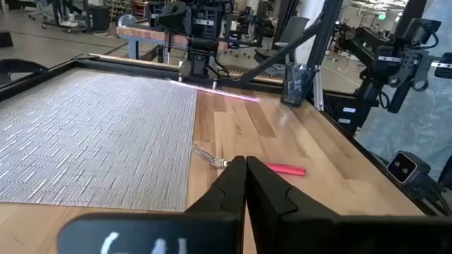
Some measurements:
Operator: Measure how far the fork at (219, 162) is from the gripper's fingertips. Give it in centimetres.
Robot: That's about 26.7 centimeters.
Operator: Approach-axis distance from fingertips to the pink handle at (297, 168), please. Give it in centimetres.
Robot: 24.1 centimeters ahead.
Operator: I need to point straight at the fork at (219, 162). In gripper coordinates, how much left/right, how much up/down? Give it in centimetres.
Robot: Move 2.5 centimeters left and 12.2 centimeters down.
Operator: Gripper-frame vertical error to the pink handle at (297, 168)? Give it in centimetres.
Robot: Move 13.6 centimeters down.
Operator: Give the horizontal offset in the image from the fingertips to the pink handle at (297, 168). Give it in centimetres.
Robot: I'd say 10.6 centimeters right.
